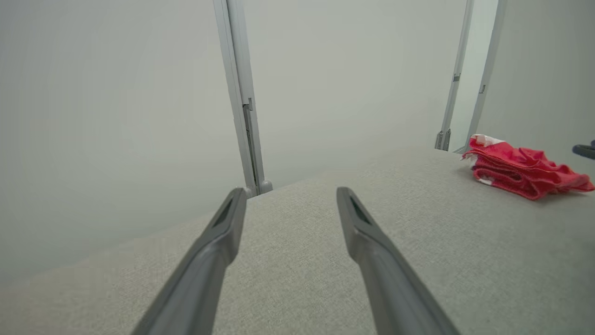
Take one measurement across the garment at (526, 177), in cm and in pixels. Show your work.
Actual span ~ 7.7 cm
Edge pixels: (520, 196), (536, 150)
Span in the image = sqrt((536 - 520)**2 + (196 - 150)**2) = 49 px
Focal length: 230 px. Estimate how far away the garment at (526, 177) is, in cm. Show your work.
Depth = focal length * actual span / span in the image = 230 * 7.7 / 49 = 36.1 cm
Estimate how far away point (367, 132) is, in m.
0.904
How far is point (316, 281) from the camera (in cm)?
23.5
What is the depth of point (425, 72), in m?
0.936
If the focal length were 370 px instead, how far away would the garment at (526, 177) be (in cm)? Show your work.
Depth = focal length * actual span / span in the image = 370 * 7.7 / 49 = 58.1 cm
